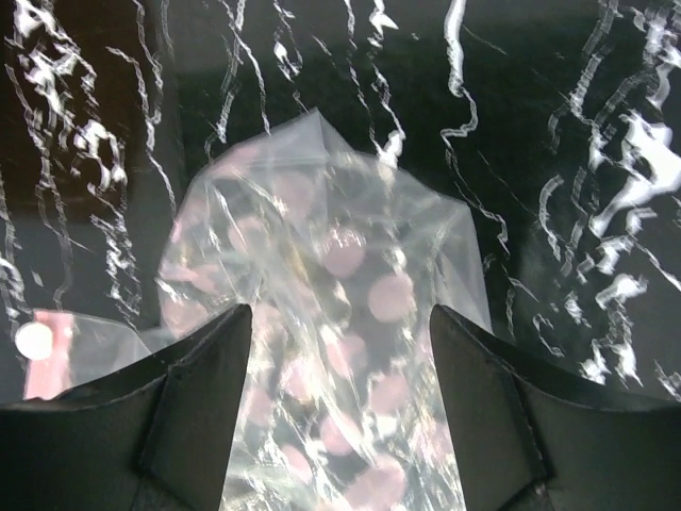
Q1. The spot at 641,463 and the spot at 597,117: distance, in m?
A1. I get 0.195 m.

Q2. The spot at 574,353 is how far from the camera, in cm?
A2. Somewhere near 22.0 cm.

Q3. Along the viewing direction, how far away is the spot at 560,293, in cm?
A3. The depth is 21.6 cm.

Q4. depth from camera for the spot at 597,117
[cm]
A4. Depth: 19.8 cm.

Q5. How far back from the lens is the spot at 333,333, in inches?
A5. About 9.9 in.

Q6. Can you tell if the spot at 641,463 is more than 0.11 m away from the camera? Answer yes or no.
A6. no

